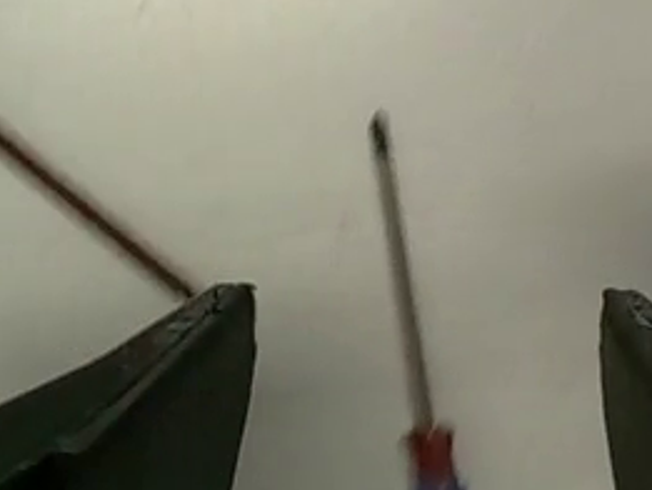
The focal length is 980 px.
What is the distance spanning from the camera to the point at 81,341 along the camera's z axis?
0.294 metres

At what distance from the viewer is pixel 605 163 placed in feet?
1.016

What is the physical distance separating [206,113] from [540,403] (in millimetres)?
141

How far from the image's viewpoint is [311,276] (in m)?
0.301

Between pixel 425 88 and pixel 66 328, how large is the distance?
0.414 ft

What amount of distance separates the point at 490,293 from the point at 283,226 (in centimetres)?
6.9

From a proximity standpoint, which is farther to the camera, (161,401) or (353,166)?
(353,166)

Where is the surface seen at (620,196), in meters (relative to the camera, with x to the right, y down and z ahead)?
(0.096, -0.016, 0.312)

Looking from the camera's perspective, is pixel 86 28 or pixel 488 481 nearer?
pixel 86 28

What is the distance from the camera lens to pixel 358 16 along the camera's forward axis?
29.2 cm

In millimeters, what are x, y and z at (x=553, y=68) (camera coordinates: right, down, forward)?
(72, -56, 303)

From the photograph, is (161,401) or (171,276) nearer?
(161,401)

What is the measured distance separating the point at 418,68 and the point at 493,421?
116 millimetres

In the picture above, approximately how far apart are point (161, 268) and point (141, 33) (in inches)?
2.65

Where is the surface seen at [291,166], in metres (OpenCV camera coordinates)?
(-0.010, -0.024, 0.295)

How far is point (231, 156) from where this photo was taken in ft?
0.960

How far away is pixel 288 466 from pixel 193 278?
6.5 cm

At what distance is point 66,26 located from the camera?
0.921 feet

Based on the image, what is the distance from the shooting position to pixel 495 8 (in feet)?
0.974

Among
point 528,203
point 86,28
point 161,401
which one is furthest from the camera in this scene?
point 528,203

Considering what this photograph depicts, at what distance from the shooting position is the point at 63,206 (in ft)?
0.945

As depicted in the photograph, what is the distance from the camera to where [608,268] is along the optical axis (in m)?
0.315

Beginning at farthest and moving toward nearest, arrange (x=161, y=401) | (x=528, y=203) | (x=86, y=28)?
(x=528, y=203) > (x=86, y=28) > (x=161, y=401)
